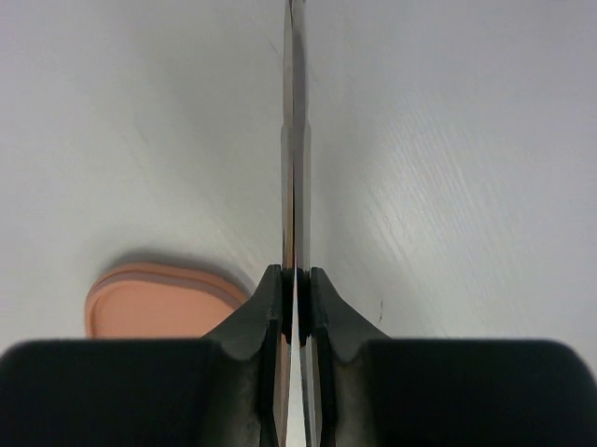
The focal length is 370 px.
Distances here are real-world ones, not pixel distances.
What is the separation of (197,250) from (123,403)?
181 millimetres

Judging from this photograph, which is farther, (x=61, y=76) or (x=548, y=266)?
(x=548, y=266)

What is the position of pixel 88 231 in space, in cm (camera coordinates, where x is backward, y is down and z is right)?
(-20.5, 0.2, -12.1)

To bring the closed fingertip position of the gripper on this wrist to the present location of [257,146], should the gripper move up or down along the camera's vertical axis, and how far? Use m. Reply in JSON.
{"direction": "up", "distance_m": 0.060}

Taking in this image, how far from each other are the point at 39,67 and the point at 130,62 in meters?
0.045

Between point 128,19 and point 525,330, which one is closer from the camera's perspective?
point 128,19

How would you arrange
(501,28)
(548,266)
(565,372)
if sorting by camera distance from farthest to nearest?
1. (548,266)
2. (501,28)
3. (565,372)

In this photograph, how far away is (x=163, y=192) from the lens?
195mm

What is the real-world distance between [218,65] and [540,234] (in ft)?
0.614

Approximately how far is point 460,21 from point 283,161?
0.102m

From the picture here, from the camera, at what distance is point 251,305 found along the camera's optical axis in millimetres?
101

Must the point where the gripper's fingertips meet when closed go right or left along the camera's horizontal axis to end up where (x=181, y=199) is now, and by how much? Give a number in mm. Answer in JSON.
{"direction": "left", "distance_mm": 63}

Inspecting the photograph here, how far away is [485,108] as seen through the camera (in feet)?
0.568

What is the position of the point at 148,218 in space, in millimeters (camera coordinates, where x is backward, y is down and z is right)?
(-201, -5, -85)

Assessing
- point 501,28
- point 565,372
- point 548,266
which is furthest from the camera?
point 548,266

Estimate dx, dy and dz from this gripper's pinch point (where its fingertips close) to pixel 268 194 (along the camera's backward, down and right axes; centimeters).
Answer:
(-4.4, -3.7, -1.6)

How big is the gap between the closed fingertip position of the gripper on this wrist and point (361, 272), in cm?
6.8

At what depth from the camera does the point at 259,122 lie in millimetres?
180

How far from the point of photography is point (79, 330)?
9.06 inches

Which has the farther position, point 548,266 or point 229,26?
point 548,266

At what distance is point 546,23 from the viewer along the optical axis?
0.159m

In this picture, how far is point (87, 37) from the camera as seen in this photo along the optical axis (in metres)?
0.169

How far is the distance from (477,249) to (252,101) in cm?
14.2

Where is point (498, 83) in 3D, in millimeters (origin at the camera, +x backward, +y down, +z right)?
(-169, -67, 92)

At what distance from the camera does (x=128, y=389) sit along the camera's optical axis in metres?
0.032

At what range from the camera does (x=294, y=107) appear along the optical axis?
0.177 meters

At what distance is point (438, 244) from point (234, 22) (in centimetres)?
15.1
